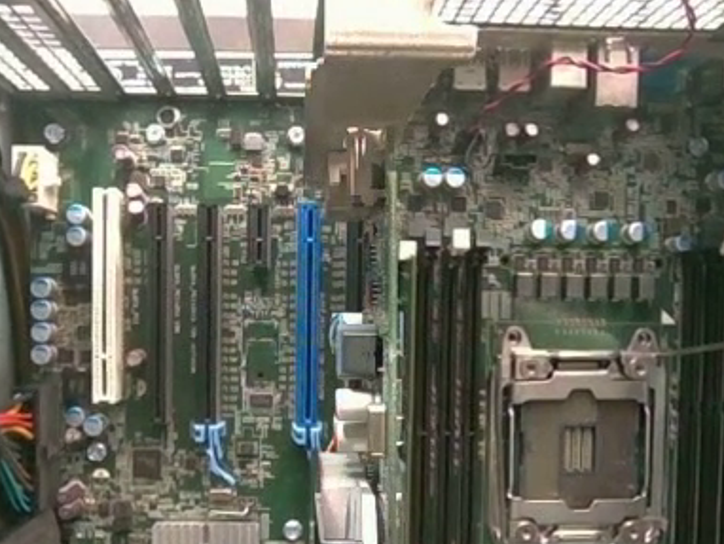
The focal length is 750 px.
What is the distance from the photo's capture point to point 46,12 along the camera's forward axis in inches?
8.72

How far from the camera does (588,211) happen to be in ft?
1.067

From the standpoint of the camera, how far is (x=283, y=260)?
0.312 m

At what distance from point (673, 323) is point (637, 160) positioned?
0.233 feet

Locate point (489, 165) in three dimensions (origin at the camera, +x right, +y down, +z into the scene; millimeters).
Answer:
(53, -44, 322)

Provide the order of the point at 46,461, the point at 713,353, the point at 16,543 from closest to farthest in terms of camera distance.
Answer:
the point at 16,543
the point at 46,461
the point at 713,353

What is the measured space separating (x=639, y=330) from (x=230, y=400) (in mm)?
176

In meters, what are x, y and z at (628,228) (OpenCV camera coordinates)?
(0.110, -0.017, 0.320)

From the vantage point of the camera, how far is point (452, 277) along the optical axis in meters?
0.313

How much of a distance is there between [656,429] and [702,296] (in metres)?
0.060

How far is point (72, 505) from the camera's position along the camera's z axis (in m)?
0.291

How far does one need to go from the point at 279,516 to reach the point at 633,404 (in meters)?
0.158

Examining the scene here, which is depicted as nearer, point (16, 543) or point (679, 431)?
point (16, 543)

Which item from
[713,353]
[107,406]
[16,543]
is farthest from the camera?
[713,353]

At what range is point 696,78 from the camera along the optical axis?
1.078 feet

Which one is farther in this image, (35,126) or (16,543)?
(35,126)

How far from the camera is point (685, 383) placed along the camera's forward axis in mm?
322

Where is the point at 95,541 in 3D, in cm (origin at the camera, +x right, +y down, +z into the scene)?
(-11.2, 11.3, 29.7)

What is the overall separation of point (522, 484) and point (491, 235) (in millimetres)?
105

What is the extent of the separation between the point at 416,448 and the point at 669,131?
172 mm

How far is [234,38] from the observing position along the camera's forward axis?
249 mm

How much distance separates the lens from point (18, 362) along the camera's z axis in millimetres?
295

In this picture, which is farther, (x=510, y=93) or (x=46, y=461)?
(x=510, y=93)
